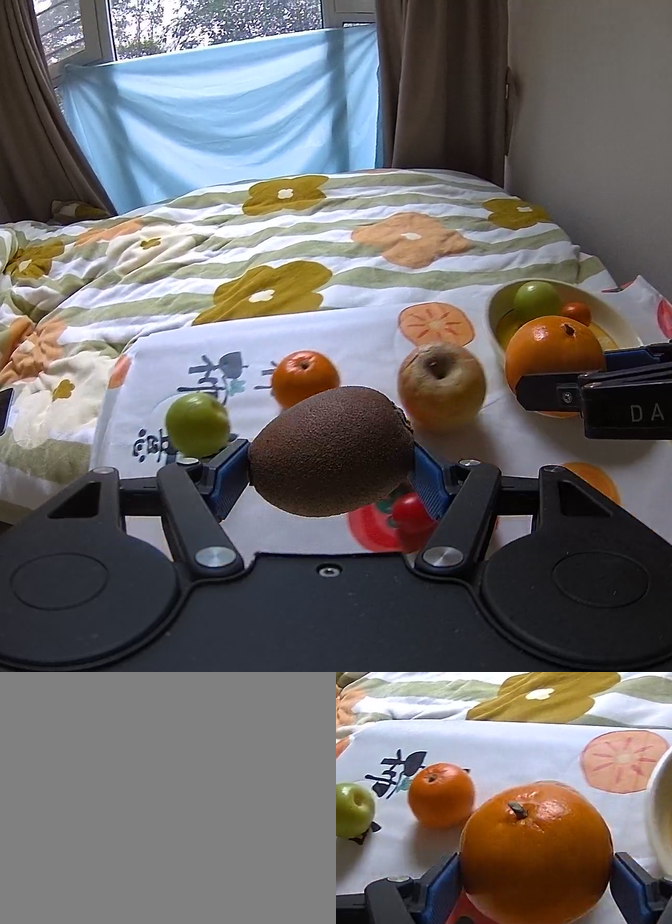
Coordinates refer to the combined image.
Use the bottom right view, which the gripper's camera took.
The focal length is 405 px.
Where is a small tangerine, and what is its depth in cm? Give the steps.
Pixel: (442, 796)
Edge pixels: (408, 795), (474, 795)
Apparent size = 474 - 408 = 66 px
Real size ≈ 5.7 cm
Depth = focal length · real size / apparent size = 405 · 5.7 / 66 = 35.0 cm
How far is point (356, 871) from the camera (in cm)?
32.6
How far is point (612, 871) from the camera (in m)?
0.13
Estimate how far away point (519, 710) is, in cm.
75.5
